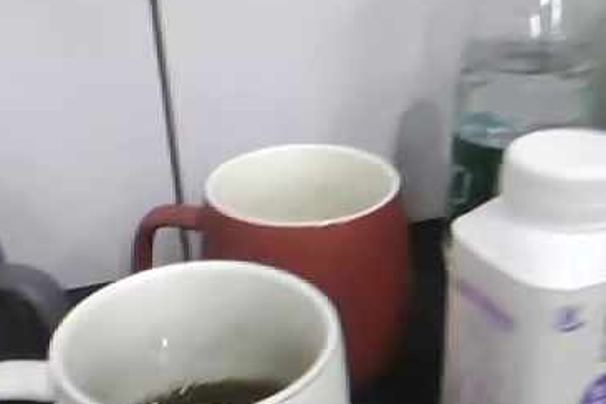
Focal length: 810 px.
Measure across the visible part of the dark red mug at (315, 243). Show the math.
Physical size ≈ 9.0 cm
Edge pixels: (205, 184), (408, 292)
Size in pixels = √((408 - 205)² + (292 - 184)²) = 230 px
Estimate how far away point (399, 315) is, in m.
0.324
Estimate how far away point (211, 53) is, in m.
0.372
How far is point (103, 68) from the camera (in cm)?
35.9
